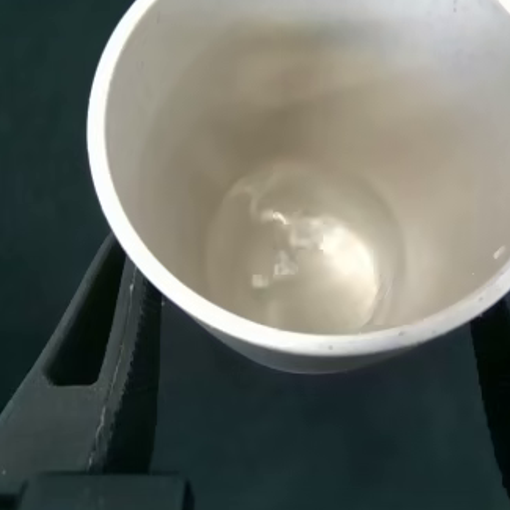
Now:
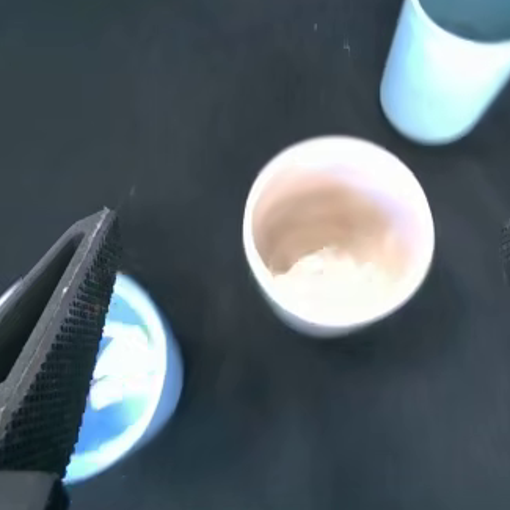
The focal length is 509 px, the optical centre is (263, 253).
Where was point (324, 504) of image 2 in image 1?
out of view
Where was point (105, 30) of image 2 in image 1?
out of view
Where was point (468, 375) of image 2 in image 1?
[407, 431]
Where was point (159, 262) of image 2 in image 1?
out of view
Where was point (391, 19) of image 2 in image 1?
out of view
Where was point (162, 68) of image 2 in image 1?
out of view
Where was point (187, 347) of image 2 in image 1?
hidden
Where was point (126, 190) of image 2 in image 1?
out of view
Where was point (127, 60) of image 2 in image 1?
out of view
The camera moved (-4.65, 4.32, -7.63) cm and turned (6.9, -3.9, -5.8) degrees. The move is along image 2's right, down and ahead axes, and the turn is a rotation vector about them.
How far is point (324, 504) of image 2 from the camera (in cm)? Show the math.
Match in image 1: out of view, so can't triangulate
Depth ≈ 27.0 cm
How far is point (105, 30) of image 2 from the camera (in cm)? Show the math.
Match in image 1: out of view, so can't triangulate
Depth ≈ 36.6 cm
